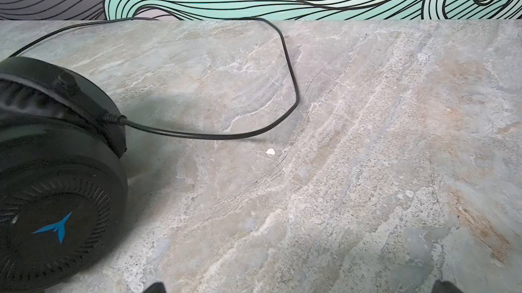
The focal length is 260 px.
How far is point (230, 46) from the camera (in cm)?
37.9
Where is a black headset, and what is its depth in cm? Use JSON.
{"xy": [19, 189], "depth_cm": 13.4}
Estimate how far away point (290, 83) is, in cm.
31.3
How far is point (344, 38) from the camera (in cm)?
36.8
